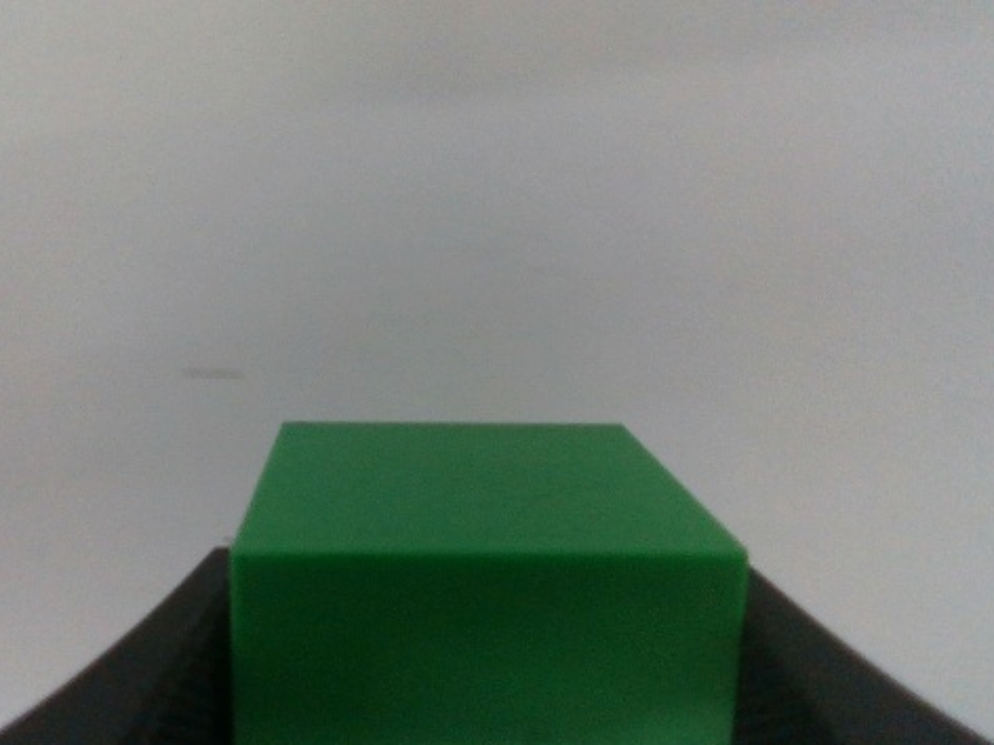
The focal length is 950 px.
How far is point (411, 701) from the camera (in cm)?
10.1
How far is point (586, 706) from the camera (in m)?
0.103
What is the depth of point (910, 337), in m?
0.277
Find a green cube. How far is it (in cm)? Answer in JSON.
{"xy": [489, 575], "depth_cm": 10.1}
